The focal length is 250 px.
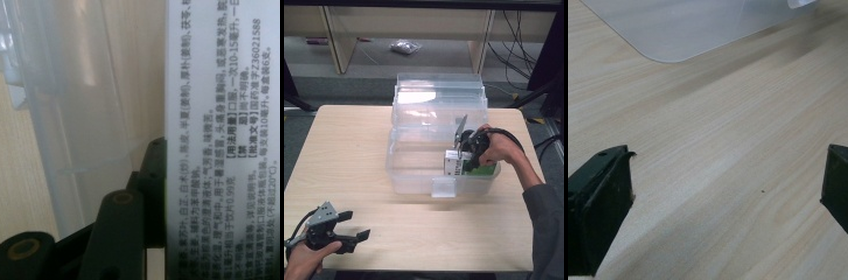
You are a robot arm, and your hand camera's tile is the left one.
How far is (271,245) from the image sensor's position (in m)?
0.06

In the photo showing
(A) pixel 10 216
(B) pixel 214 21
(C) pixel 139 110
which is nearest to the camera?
(B) pixel 214 21

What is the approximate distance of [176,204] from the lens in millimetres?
66

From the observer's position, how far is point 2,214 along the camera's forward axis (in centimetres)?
20.3

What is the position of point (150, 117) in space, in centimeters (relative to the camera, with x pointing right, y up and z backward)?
(0.9, 1.6, -18.0)

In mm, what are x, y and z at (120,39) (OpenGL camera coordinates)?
(-12, 69, -178)

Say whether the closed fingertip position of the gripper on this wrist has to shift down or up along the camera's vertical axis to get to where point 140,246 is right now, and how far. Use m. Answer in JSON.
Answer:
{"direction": "down", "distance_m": 0.017}

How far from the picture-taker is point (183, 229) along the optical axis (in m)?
0.07

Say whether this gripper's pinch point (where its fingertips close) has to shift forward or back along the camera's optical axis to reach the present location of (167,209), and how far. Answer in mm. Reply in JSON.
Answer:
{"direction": "back", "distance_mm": 43}

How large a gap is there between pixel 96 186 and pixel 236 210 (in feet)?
0.46

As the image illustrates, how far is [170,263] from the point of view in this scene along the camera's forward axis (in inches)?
2.68

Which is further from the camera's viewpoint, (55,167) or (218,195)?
(55,167)

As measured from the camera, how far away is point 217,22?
0.06 m

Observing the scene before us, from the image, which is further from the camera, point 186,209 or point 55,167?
point 55,167

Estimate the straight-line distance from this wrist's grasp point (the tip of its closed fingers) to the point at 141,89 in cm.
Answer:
8.5

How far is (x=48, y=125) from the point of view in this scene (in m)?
0.19

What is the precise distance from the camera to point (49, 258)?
61 mm

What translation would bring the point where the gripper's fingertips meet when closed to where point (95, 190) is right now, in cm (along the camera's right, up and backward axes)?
(-5.8, -3.0, -8.2)

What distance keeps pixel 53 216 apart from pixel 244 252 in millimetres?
163

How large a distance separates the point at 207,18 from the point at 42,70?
0.15m

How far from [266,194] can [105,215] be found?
0.04 meters

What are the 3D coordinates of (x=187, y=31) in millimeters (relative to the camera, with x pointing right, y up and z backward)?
(12, 26, -61)

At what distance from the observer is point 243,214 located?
64mm

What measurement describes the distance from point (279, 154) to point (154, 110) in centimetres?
12.3

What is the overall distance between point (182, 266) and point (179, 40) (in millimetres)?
59

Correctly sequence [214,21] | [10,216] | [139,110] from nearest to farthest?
[214,21] → [139,110] → [10,216]

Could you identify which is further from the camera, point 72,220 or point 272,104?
point 72,220
